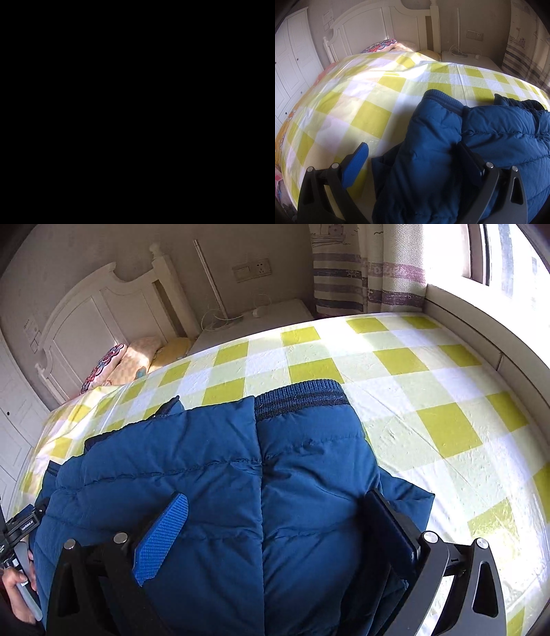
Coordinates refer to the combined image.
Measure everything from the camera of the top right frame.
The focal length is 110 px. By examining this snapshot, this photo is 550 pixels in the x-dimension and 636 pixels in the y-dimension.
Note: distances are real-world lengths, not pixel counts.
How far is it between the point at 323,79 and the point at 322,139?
0.279m

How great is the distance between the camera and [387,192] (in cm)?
7.9

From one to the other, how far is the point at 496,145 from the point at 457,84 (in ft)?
0.621

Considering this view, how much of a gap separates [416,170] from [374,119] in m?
0.121

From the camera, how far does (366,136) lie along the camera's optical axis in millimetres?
155

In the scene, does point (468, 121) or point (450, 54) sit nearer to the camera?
point (468, 121)

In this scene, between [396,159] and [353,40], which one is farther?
[353,40]

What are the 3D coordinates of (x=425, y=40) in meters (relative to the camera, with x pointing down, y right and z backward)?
(-0.678, 0.126, -0.821)

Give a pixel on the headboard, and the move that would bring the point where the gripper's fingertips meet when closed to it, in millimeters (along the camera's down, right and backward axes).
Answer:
[381, 29], offset (-873, -305, -653)

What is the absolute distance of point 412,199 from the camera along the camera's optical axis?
0.224ft

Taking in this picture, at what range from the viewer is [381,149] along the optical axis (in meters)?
0.154

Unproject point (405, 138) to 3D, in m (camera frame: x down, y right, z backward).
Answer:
(0.027, -0.007, -0.113)

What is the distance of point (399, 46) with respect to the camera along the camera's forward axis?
2.468 feet

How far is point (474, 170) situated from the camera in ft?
0.216

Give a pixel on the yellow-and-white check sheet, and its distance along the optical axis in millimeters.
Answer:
[370, 96], 197 millimeters

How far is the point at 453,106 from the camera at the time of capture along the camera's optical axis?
13.6 centimetres

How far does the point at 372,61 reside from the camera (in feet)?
0.890

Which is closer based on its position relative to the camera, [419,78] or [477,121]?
[477,121]

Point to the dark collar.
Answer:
[515,101]

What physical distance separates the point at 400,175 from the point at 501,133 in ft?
0.413
